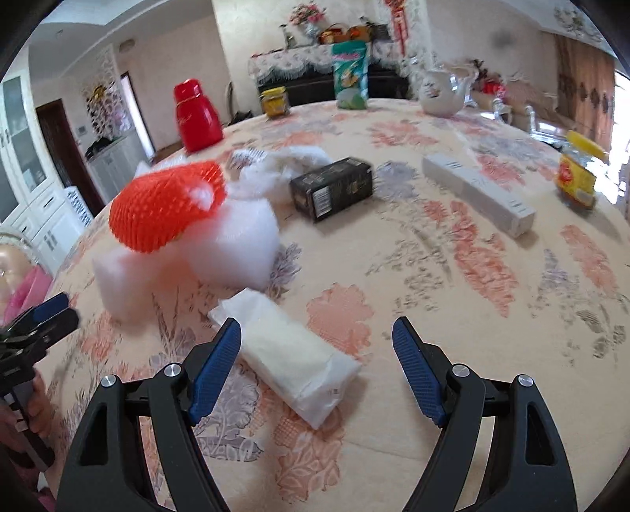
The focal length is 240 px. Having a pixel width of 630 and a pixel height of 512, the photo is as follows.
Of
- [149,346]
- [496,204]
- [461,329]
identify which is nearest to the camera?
[461,329]

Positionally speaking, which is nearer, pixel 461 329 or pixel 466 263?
pixel 461 329

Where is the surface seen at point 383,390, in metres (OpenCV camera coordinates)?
(0.038, 0.075, 0.122)

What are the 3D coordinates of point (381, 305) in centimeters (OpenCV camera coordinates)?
(4.5, 3.2, 16.5)

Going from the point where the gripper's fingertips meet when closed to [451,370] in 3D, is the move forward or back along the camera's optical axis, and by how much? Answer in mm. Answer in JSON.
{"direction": "back", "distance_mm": 60}

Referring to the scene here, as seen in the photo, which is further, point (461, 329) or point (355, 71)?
point (355, 71)

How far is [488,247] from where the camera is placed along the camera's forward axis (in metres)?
0.182

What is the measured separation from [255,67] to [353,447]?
2.622 metres

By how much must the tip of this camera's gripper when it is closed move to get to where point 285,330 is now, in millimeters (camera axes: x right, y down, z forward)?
(-19, 4, 6)

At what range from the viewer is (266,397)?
129 mm

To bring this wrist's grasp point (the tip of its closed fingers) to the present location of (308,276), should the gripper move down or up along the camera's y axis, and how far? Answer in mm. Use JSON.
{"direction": "up", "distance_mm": 24}

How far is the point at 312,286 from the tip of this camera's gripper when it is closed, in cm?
6.1

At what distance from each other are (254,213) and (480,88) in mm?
3787

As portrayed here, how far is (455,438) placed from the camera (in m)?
0.042

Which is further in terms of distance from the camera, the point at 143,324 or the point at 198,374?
the point at 143,324

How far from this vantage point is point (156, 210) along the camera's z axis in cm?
14.6

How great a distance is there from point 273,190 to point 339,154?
0.633 ft

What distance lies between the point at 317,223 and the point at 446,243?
128 millimetres

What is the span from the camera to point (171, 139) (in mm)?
3285

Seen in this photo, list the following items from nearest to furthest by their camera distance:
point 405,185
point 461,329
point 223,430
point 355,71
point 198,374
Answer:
point 198,374
point 223,430
point 461,329
point 405,185
point 355,71

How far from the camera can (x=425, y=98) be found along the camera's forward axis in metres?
0.516

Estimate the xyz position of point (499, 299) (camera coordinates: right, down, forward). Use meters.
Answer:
(0.139, 0.030, 0.145)

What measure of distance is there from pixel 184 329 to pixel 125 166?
3.483 meters

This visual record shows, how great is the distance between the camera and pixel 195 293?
0.202 m

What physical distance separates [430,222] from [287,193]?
15.3 centimetres

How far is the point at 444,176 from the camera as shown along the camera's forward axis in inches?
10.03

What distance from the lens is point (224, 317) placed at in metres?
0.144
